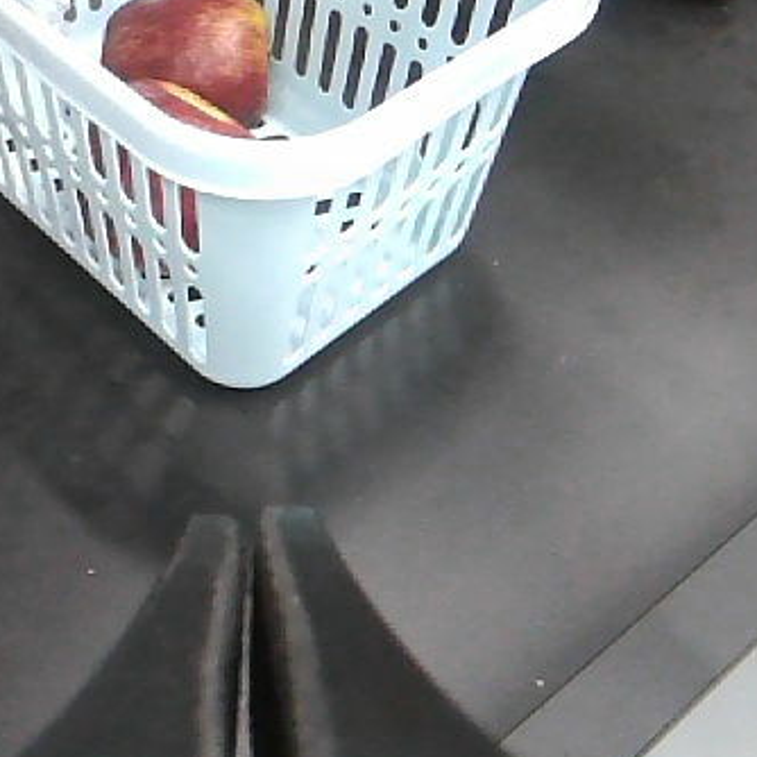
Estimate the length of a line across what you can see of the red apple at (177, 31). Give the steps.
True span ≈ 7.4 cm
Edges: (117, 9), (268, 66)
Apparent span = √((268 − 117)² + (66 − 9)²) = 161 px
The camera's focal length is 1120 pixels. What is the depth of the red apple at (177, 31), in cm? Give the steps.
Depth = focal length × true span / apparent span = 1120 × 7.4 / 161 = 51.5 cm
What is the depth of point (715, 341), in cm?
47.8
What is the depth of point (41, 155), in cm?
42.6
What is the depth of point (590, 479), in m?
0.430
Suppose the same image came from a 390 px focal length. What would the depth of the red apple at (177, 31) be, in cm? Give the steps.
Depth = focal length × true span / apparent span = 390 × 7.4 / 161 = 17.9 cm
